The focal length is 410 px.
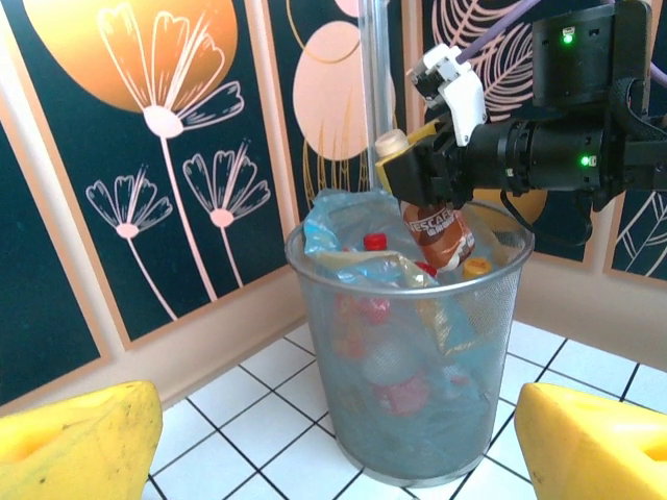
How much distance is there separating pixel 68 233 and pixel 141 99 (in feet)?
0.658

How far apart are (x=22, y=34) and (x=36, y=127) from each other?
0.097 meters

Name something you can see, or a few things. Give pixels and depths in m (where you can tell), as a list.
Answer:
- orange cap (476,266)
- red cap (374,242): 0.534 m
- pale blue bag (345,213): 0.543 m
- brown bottle (438,231): 0.418 m

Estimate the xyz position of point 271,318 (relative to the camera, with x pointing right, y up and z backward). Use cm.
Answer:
(-11.6, -12.8, -80.1)

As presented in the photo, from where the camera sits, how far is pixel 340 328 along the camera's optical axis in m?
0.414

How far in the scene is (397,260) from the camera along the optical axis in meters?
0.369

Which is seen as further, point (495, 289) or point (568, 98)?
point (495, 289)

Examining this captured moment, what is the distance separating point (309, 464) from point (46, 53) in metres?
0.581

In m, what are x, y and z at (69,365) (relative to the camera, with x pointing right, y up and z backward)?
(-0.359, -0.155, -0.560)

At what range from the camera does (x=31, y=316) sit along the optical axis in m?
0.516

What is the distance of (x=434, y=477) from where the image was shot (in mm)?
470

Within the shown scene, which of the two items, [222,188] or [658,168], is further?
[222,188]

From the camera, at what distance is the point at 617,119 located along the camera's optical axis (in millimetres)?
274

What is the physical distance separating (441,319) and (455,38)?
55.0cm

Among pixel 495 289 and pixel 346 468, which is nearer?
pixel 495 289

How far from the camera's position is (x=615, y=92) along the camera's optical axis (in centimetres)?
27.3

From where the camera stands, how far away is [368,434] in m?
0.471

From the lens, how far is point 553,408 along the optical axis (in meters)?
0.079
